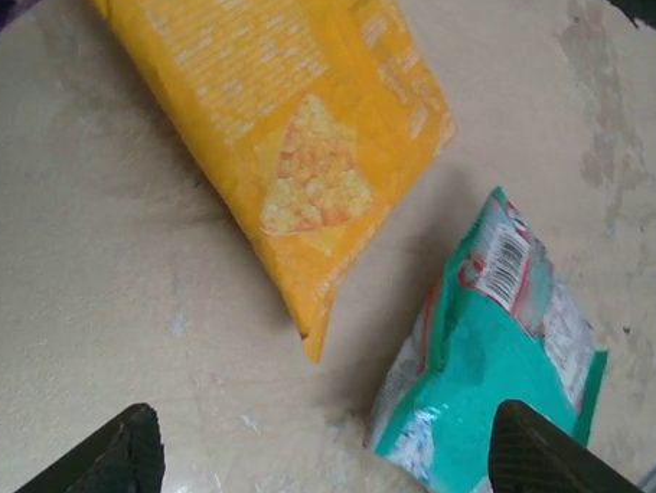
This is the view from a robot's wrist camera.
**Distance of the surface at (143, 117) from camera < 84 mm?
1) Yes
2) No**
2

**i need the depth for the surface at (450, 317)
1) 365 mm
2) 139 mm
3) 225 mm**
3

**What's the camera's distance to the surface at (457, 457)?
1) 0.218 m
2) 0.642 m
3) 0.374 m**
1

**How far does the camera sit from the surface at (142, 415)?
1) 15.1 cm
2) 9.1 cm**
2

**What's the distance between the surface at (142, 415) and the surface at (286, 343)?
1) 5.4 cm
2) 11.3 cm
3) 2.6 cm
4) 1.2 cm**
2

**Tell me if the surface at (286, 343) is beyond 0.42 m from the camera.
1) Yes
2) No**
2

